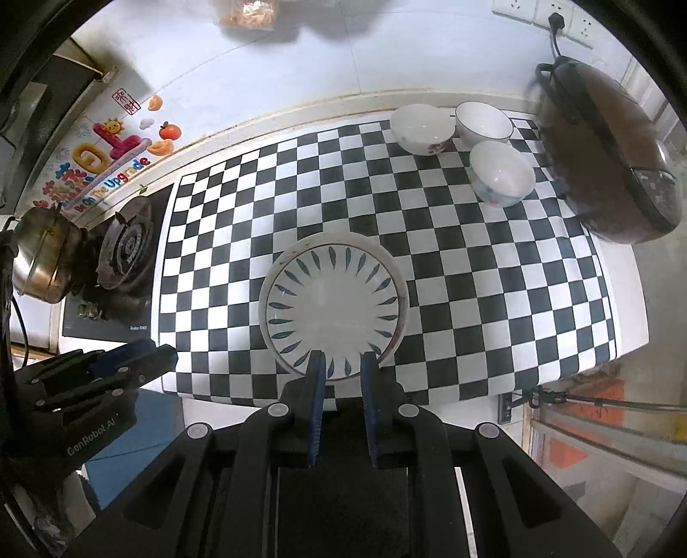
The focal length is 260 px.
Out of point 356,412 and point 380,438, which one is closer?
point 380,438

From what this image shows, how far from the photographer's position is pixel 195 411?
48.30 inches

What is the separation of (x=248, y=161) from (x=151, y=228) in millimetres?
279

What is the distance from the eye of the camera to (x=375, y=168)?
17.17 inches

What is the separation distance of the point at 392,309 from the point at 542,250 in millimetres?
284

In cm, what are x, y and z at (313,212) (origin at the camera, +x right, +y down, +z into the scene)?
(-4.9, -13.6, 43.7)

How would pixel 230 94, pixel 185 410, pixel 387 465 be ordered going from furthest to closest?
pixel 185 410
pixel 230 94
pixel 387 465

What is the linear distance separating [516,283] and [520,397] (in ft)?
2.753

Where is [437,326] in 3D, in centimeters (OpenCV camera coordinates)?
(13.5, 4.9, 35.4)

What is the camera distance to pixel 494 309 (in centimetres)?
34.2

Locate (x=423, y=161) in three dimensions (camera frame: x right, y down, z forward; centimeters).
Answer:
(14.7, -23.7, 42.3)

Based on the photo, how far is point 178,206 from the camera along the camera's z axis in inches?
20.10

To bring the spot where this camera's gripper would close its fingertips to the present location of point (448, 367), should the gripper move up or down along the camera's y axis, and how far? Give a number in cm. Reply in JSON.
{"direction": "down", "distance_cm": 6.9}

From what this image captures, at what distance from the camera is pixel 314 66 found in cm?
36.5

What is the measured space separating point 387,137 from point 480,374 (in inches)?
17.71

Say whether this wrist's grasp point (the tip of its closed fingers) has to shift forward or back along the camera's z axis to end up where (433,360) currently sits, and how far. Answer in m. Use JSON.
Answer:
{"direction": "forward", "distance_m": 0.215}

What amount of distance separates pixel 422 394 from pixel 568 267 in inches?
12.95

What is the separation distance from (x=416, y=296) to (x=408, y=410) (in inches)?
12.17

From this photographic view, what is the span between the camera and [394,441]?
67 millimetres

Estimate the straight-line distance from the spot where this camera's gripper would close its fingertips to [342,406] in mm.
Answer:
257

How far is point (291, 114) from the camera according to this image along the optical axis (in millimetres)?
473

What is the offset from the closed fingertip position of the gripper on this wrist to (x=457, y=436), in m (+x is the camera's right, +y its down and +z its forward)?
(0.034, 0.008, -0.062)

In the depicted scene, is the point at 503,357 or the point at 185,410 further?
the point at 185,410

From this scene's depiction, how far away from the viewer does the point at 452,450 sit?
2.44 inches

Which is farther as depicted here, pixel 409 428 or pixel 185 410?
pixel 185 410

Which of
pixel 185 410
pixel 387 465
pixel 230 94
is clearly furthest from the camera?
pixel 185 410

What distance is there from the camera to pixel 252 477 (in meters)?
0.048
